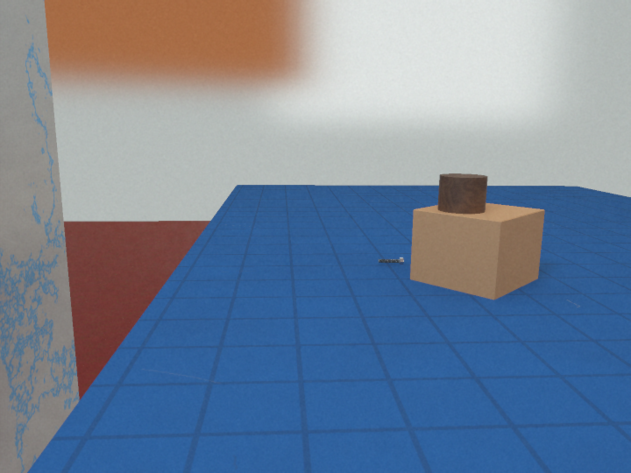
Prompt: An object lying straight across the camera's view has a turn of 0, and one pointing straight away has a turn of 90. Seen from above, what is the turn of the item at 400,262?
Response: 1 deg

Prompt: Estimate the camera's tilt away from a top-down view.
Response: 78 deg

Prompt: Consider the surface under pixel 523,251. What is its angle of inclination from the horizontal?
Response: 90 deg

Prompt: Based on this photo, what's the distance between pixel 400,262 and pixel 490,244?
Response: 9 centimetres

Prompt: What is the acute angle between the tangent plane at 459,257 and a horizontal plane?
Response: 90 deg

